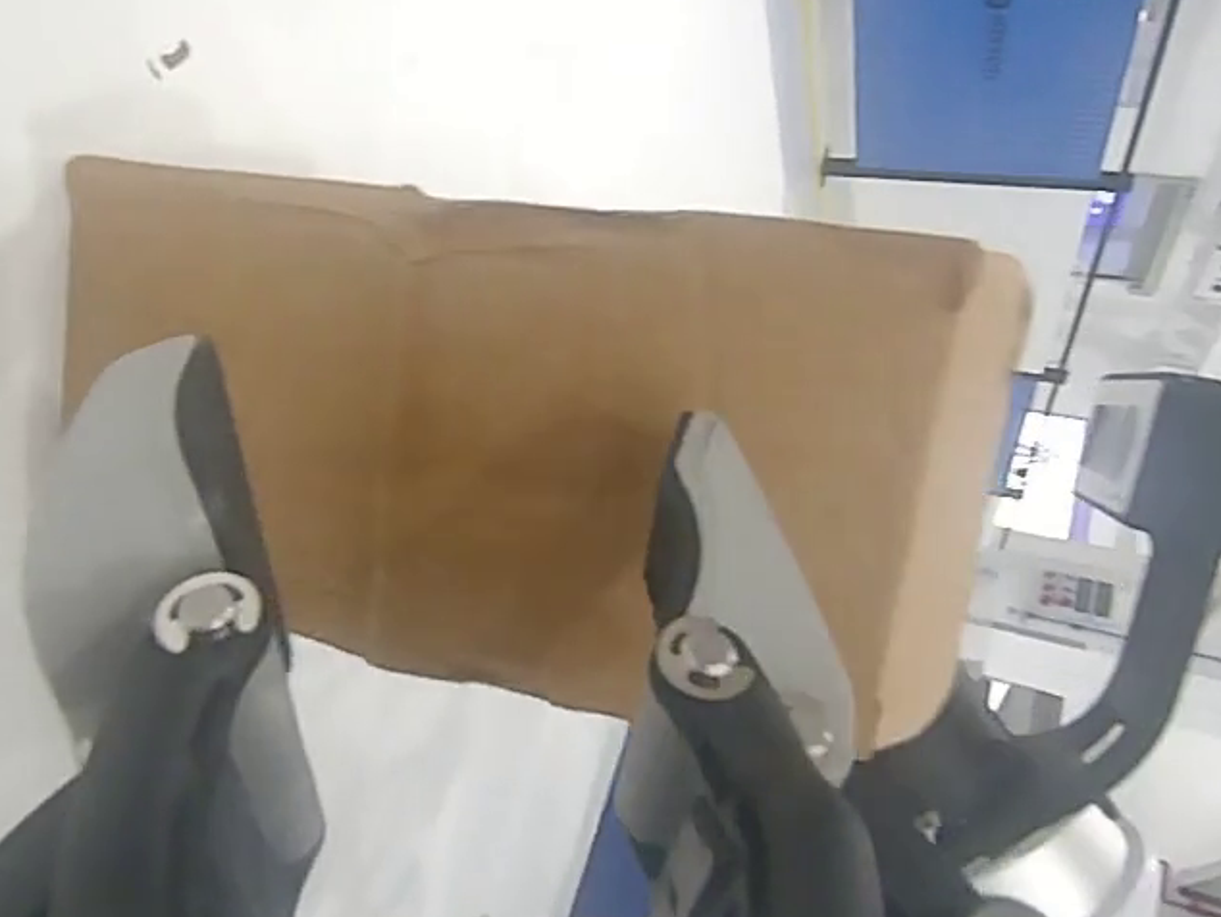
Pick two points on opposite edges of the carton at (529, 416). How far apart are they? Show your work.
Physical size: about 7.7 cm
Opposite edges: (500, 686), (553, 208)
Size in pixels = sqrt((553 - 500)^2 + (686 - 208)^2) = 481 px
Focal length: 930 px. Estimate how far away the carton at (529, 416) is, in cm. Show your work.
Distance from the camera = focal length * physical size / size in pixels = 930 * 7.7 / 481 = 14.9 cm
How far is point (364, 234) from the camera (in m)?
0.149
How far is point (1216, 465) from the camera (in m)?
0.184
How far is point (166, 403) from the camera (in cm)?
10.9
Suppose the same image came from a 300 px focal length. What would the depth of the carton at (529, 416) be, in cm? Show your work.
Distance from the camera = focal length * physical size / size in pixels = 300 * 7.7 / 481 = 4.8 cm
